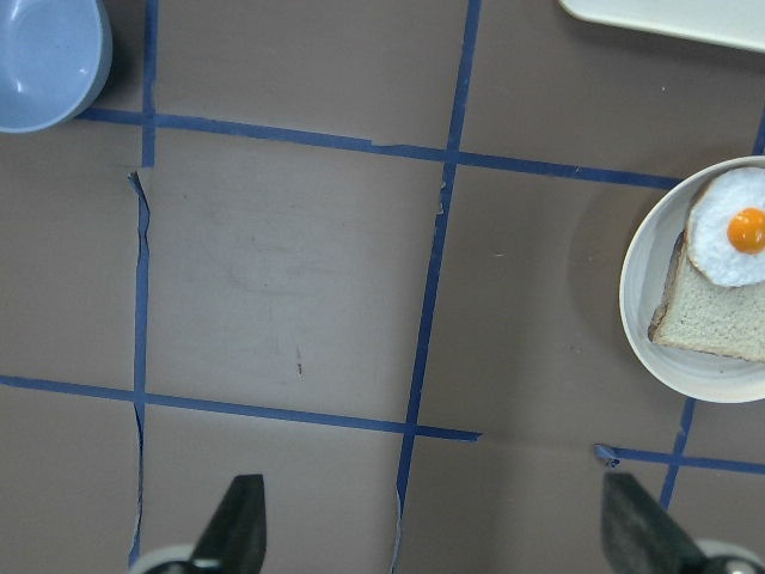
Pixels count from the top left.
Which direction, right or left, takes the gripper farther from the bread?
left

With the gripper held still, would the fried egg need to move right to line up with it?
No.

In this photo, would you say the bread is down or up from the fried egg?
down

